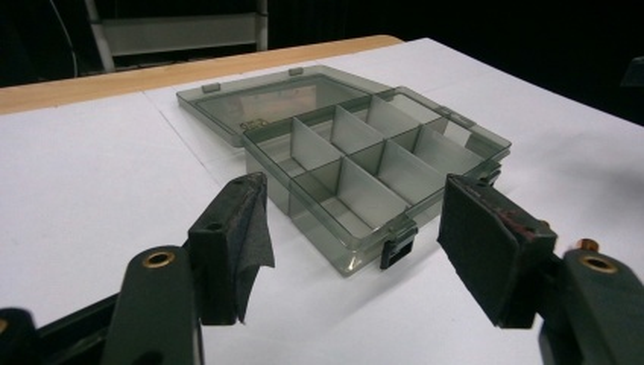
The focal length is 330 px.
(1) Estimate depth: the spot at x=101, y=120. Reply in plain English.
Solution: Roughly 31.0 cm from the viewpoint.
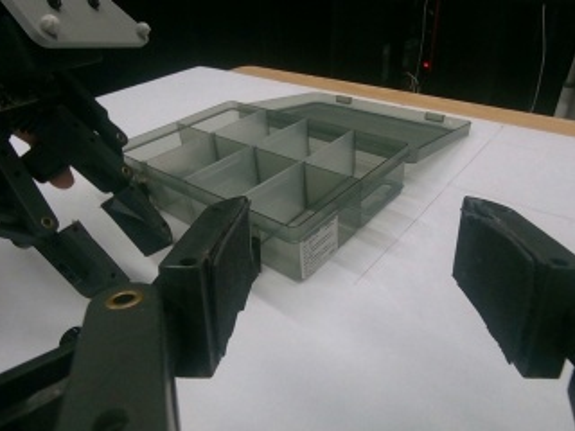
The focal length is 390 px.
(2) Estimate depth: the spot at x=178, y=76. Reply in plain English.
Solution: Roughly 63.9 cm from the viewpoint.
